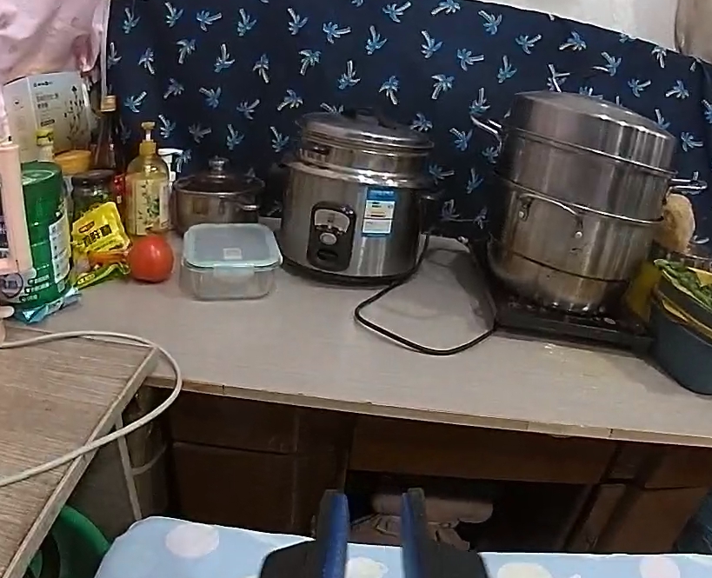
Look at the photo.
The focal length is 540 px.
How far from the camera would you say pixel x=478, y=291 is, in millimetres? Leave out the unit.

944

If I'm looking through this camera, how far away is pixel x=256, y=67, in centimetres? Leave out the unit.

103.1

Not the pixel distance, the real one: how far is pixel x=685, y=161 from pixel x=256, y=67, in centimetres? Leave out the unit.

92.3

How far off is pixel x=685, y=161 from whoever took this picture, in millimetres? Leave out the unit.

981

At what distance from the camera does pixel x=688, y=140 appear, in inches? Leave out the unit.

38.2

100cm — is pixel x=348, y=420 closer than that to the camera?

Yep

